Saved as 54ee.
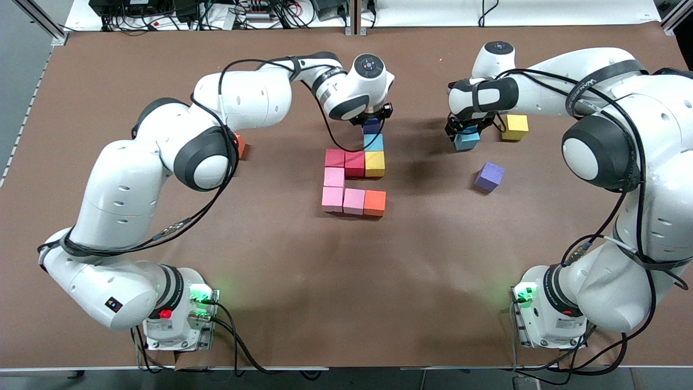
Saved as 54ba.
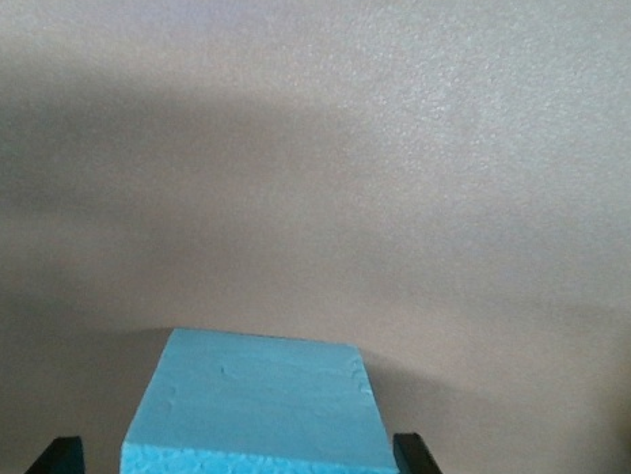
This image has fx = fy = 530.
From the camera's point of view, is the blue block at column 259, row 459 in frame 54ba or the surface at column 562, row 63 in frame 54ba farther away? the surface at column 562, row 63 in frame 54ba
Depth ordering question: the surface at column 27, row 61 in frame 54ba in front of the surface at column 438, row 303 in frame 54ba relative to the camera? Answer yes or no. yes
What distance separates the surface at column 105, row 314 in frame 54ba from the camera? 160 mm
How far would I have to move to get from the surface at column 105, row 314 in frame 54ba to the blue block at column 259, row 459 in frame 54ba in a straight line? 80 mm
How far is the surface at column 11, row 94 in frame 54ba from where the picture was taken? 143 mm
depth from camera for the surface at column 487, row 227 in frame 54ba 162 mm
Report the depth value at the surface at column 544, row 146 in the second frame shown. 157 mm
